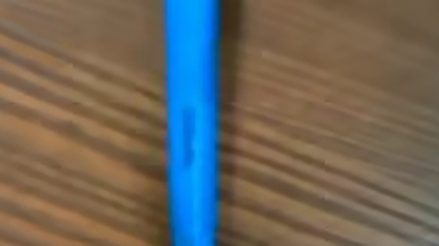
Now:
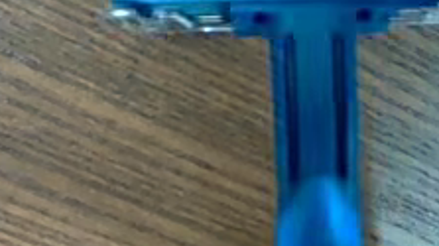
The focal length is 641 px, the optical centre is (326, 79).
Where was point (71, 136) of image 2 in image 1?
out of view
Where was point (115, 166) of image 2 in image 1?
out of view
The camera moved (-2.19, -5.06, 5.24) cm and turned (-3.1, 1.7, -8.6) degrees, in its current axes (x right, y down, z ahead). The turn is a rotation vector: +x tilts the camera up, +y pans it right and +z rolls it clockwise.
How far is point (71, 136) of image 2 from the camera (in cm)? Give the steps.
In image 1: out of view, so can't triangulate
Depth ~ 8.3 cm
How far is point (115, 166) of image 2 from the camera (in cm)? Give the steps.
In image 1: out of view, so can't triangulate
Depth ~ 8.5 cm
